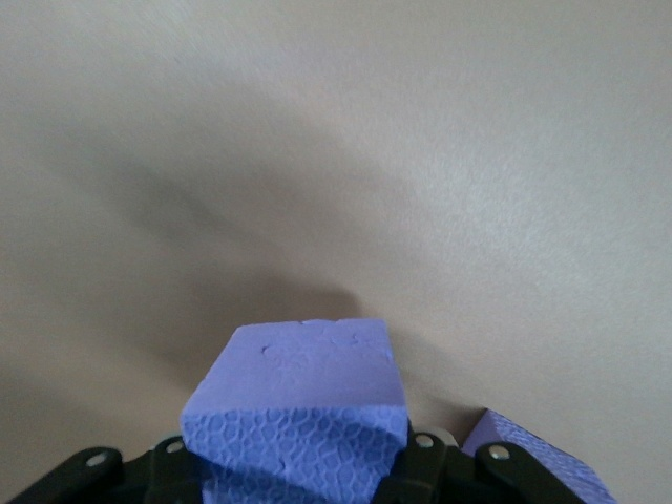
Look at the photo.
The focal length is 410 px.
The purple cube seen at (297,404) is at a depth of 10 centimeters.
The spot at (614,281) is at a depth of 18 centimeters.
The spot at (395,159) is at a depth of 18 centimeters.
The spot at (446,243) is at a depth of 19 centimeters.
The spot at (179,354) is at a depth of 20 centimeters.
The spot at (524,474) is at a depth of 10 centimeters.
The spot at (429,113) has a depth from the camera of 18 centimeters.
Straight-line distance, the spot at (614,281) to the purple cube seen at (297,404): 16 centimeters.
